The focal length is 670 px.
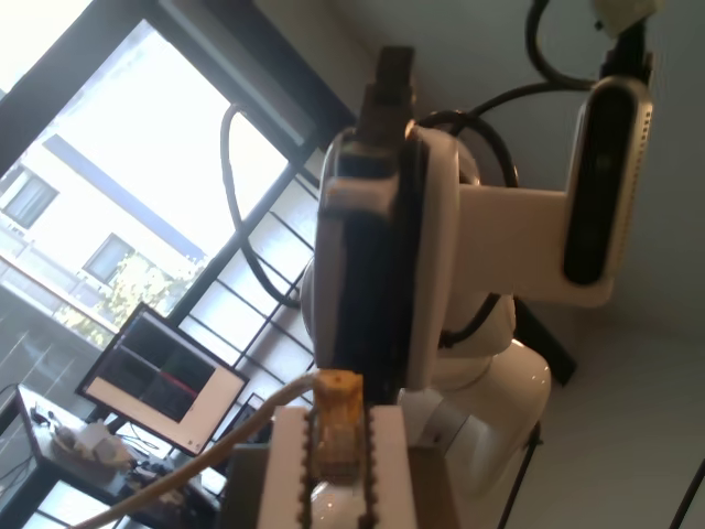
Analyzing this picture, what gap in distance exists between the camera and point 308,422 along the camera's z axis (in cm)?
12.9

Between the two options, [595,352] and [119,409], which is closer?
[119,409]

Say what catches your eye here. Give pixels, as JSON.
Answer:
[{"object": "cable plug", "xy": [337, 424]}]

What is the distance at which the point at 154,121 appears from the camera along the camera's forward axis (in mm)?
2353

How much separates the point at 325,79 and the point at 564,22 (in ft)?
2.825

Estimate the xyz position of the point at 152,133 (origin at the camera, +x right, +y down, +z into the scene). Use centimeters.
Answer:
(-70.2, -47.3, 235.8)

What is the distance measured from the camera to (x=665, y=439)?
2827mm

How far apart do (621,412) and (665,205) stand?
1121mm

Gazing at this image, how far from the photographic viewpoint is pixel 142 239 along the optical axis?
2.412 meters

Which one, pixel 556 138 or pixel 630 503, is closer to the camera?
pixel 556 138

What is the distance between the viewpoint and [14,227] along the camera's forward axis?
7.310 feet

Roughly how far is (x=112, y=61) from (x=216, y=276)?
80.5 centimetres

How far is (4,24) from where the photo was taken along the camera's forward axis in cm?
209.0

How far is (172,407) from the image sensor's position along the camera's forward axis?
2.074m

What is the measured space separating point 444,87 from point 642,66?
2.240m

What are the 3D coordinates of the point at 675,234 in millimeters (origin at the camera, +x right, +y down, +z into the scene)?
(1166, -128, 2455)

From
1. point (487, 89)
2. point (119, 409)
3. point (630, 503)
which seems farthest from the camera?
point (630, 503)

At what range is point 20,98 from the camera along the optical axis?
2111 millimetres
